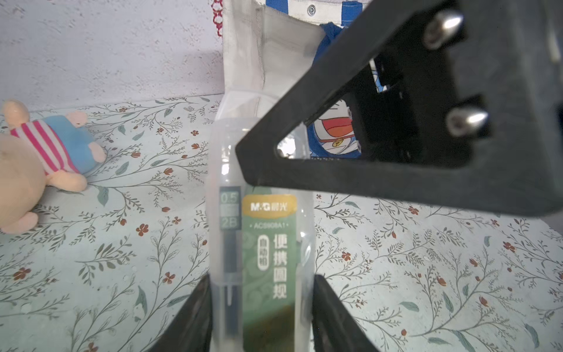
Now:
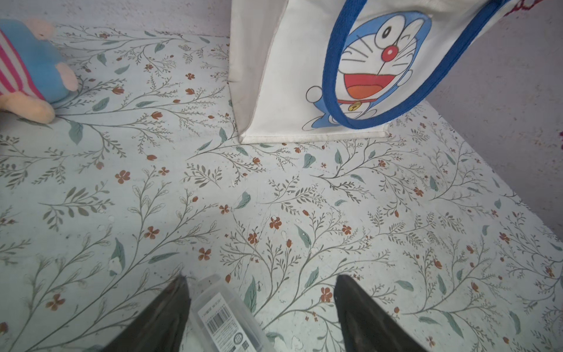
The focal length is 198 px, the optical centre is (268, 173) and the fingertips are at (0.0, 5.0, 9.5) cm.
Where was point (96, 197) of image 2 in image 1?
[121, 251]
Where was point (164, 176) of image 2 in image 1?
[177, 224]
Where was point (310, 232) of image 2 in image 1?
[312, 262]
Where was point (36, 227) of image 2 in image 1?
[73, 283]
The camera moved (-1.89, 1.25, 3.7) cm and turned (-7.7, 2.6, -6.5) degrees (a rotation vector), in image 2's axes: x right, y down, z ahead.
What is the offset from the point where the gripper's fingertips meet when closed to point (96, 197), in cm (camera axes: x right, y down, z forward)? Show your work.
Match in image 1: (121, 251)
Lens distortion: small
Corrected for the turn = (121, 251) rotated by (7.7, -2.6, 6.5) degrees = (106, 207)
Disparity in x = 106 - 96 = 10 px
Pixels from centre = 106 - 268 = -162 px
Depth = (focal length * move right - pixels from centre * move ahead) / disparity = (198 * (-1.89) - (-162) * 3.7) / 10 = (-374.22 - (-599.4)) / 10 = 225.18 / 10 = 22.5 cm
Right of the camera = (x - centre x) * depth / focal length = (96 - 268) * 22.5 / 198 = -19.5 cm
Down from the camera = (y - centre y) * depth / focal length = (197 - 173) * 22.5 / 198 = 2.7 cm
From the fingertips = (right, down, depth) - fingertips = (-19.5, 2.7, 22.5) - (0.0, 5.0, 9.5) = (-19.5, -2.3, 13.0) cm
Between the fingers? no
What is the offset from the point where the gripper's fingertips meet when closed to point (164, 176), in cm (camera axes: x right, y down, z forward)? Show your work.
Match in image 1: (177, 224)
Lens distortion: small, but non-square pixels can throw off triangulation
Depth by eye ≈ 25.5 cm
Right of the camera = (x - centre x) * depth / focal length = (164 - 268) * 25.5 / 198 = -13.4 cm
Down from the camera = (y - centre y) * depth / focal length = (176 - 173) * 25.5 / 198 = 0.4 cm
From the fingertips = (right, down, depth) - fingertips = (-13.4, 0.4, 25.5) - (0.0, 5.0, 9.5) = (-13.4, -4.6, 16.0) cm
Between the fingers? no
